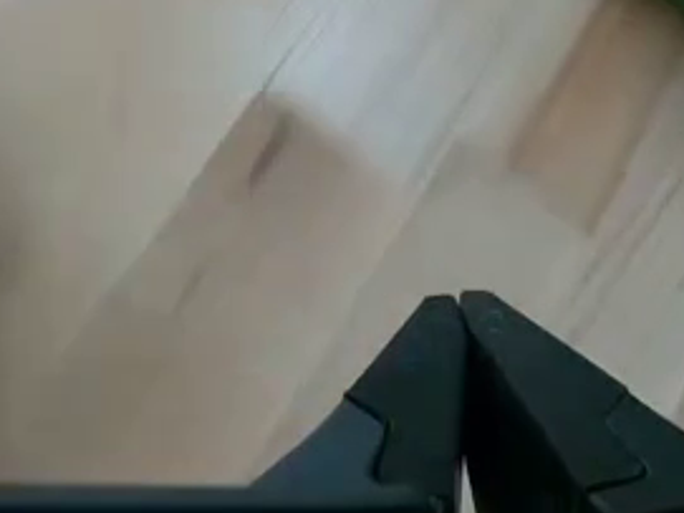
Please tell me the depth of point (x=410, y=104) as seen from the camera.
0.187 m from the camera.
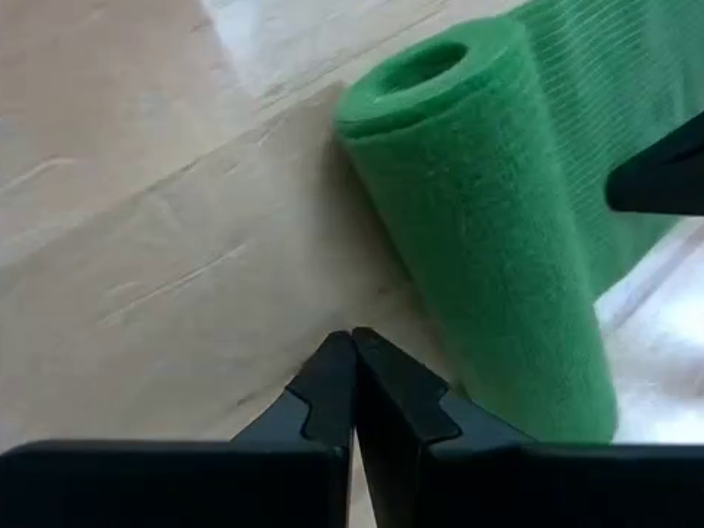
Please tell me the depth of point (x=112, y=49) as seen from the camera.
0.071 m from the camera.
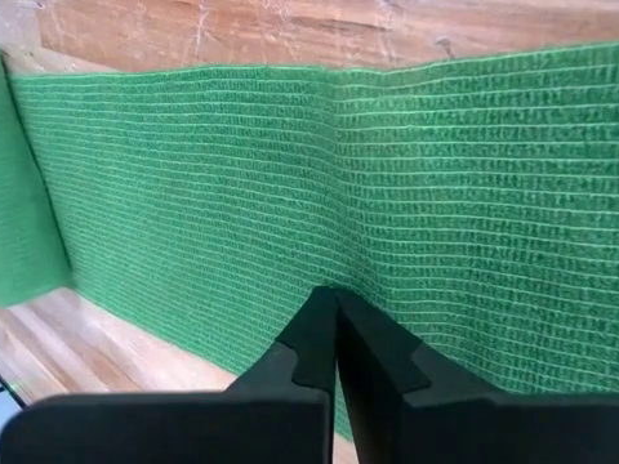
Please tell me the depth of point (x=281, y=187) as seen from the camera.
0.102 m from the camera.
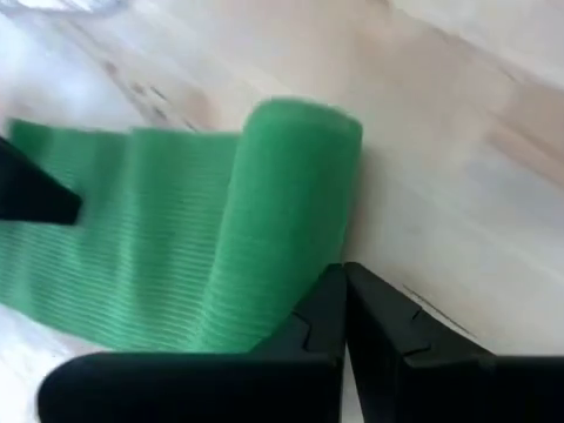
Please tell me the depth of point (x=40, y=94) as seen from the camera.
0.232 m from the camera.
